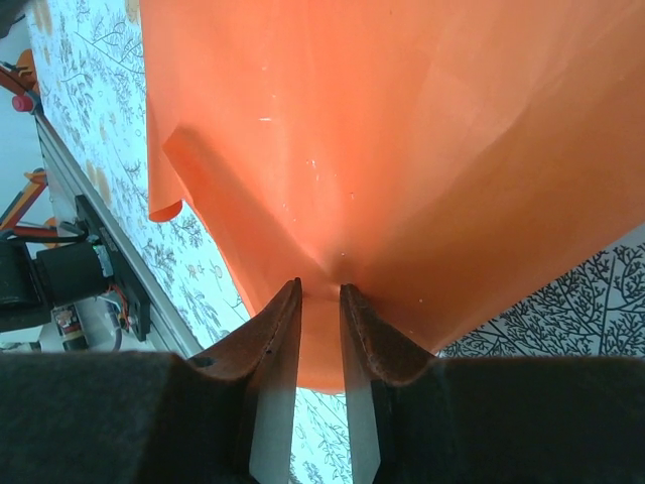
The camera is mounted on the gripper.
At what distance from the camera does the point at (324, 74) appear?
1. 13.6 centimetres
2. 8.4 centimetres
1
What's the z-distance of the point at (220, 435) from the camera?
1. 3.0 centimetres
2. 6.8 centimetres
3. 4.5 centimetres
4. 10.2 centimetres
3
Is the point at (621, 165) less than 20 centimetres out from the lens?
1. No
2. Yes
2
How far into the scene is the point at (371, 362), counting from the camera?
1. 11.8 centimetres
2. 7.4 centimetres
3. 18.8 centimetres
2
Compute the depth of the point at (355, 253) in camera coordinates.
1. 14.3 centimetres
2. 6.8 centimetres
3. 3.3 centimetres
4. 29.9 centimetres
1
